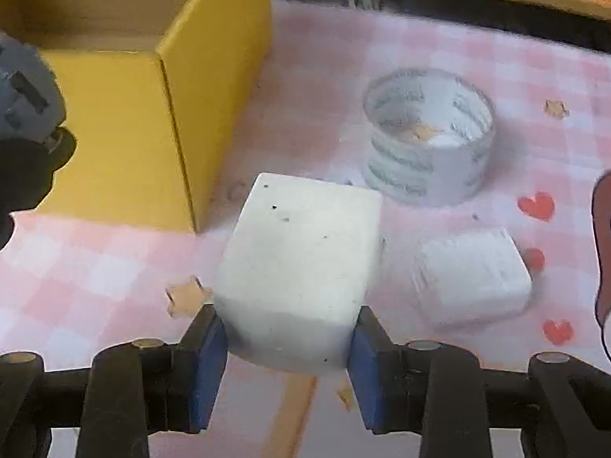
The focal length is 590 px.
Input: Tell me the width of the white foam block located at (295, 275) in the real world.
[A] 3.6 cm
[B] 15.3 cm
[C] 7.4 cm
[D] 31.4 cm
Output: [A]
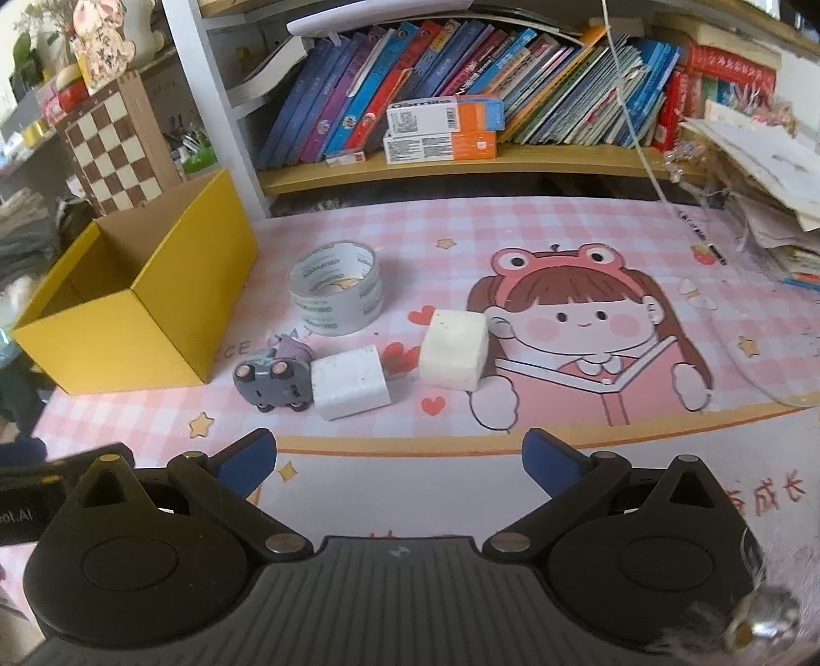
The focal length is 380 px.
Input: Tell me the width of the white plug block located at (456, 340) in the real world.
[A] 10.1 cm
[B] 4.6 cm
[C] 22.2 cm
[D] 48.5 cm
Output: [B]
